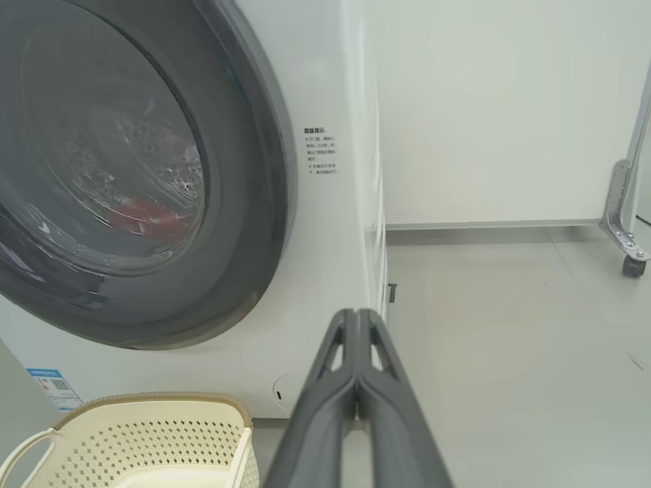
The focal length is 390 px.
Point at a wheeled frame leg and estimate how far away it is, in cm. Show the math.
Location: (611, 224)
Edge pixels: (611, 176), (632, 276)
Span in pixels = √((632 - 611)² + (276 - 176)²) = 102 px
Real span ≈ 23.3 cm
Depth = focal length × real span / span in pixels = 390 × 23.3 / 102 = 89.1 cm
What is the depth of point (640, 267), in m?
0.828
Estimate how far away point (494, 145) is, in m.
0.874
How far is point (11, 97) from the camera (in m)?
0.408
